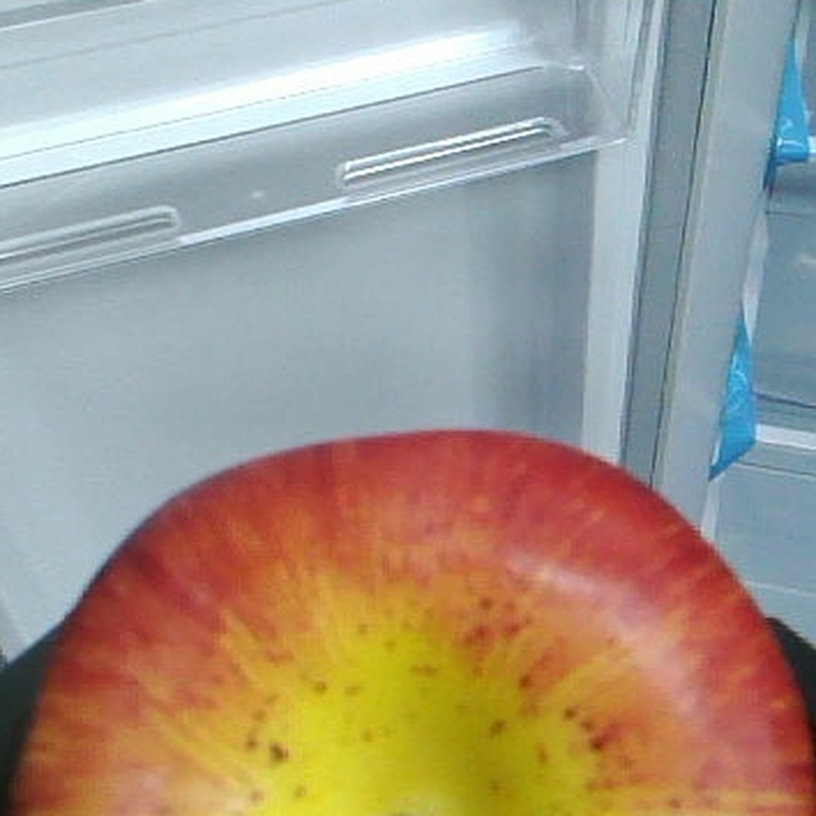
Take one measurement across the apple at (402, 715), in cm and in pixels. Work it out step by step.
Physical size ≈ 6.0 cm
Endpoints: (33, 715), (805, 715)
Size in pixels = 805 - 33 = 772 px
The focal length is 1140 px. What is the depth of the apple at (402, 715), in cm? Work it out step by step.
Distance from the camera = focal length × physical size / size in pixels = 1140 × 6.0 / 772 = 8.9 cm
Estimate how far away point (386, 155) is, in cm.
37.5
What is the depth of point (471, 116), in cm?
38.8
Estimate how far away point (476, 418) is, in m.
0.559
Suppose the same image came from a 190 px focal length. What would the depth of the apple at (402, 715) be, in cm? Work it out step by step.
Distance from the camera = focal length × physical size / size in pixels = 190 × 6.0 / 772 = 1.5 cm
